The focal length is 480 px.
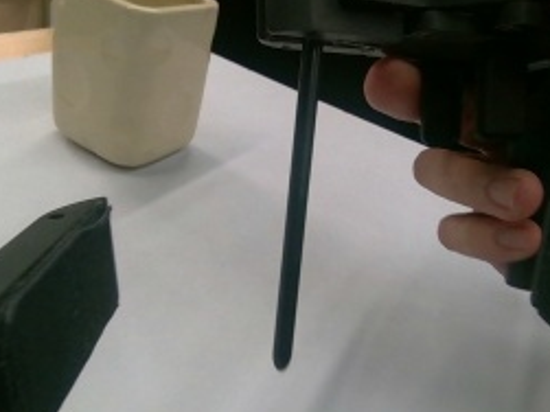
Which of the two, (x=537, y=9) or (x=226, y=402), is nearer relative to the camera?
(x=537, y=9)

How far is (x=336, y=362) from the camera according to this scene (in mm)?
235

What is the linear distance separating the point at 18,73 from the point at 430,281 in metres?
0.36

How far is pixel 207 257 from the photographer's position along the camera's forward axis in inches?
10.78

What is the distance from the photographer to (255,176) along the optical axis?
361 mm

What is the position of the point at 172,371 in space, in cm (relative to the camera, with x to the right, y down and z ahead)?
(-4.5, 7.3, 20.8)

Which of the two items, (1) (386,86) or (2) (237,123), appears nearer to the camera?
(1) (386,86)

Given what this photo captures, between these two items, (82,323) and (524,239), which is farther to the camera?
(524,239)

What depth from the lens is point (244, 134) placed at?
411 millimetres

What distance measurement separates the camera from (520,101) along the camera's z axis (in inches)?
5.74

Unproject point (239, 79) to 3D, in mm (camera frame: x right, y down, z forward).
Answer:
(-38, -135, 513)

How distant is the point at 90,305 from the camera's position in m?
0.08

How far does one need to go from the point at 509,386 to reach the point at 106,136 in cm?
28.0

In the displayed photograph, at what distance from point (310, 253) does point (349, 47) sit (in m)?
0.18

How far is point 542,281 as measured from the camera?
3.64 inches

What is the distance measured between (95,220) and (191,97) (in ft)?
0.84

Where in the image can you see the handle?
(294,204)

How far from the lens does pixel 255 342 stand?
0.23 m
